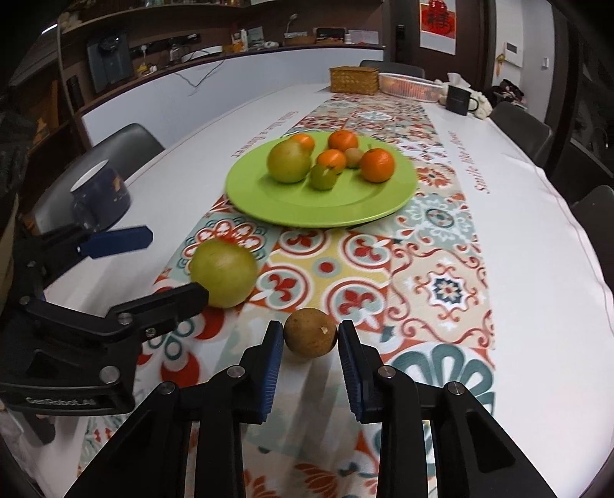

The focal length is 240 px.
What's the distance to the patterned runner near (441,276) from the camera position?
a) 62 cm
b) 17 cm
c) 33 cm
b)

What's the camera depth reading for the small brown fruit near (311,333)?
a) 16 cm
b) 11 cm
b)

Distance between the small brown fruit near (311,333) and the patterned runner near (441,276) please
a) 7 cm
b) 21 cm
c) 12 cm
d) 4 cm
c)

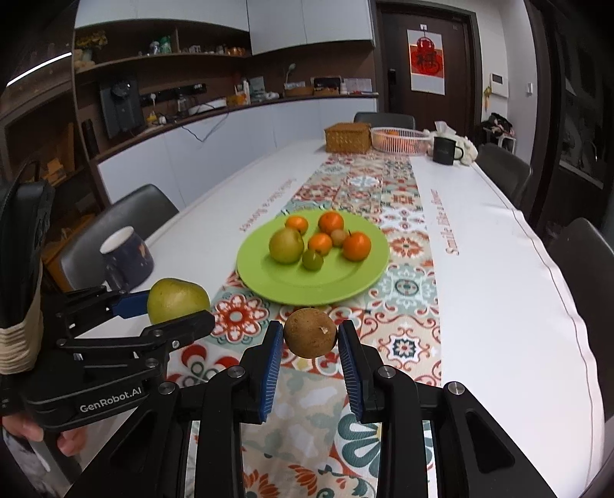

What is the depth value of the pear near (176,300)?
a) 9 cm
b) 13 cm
b)

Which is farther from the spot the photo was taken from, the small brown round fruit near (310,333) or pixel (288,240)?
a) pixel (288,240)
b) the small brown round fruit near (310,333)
a)

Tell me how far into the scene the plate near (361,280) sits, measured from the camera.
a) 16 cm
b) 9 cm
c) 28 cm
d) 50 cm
c)

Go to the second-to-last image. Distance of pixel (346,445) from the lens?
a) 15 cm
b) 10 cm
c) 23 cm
b)

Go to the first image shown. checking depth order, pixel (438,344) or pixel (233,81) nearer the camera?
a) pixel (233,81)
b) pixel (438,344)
b)

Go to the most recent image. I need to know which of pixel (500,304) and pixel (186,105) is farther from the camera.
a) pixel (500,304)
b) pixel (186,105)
b)

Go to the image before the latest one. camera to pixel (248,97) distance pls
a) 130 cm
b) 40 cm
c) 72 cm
a)

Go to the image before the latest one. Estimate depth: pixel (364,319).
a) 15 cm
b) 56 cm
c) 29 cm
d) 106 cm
a)

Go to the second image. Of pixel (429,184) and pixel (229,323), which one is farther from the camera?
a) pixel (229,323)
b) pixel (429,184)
b)

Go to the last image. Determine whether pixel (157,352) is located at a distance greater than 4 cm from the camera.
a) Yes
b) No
a)

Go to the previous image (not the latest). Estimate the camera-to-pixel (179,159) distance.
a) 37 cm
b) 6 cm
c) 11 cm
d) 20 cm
a)

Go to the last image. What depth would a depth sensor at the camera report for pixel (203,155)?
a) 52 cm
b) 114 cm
b)

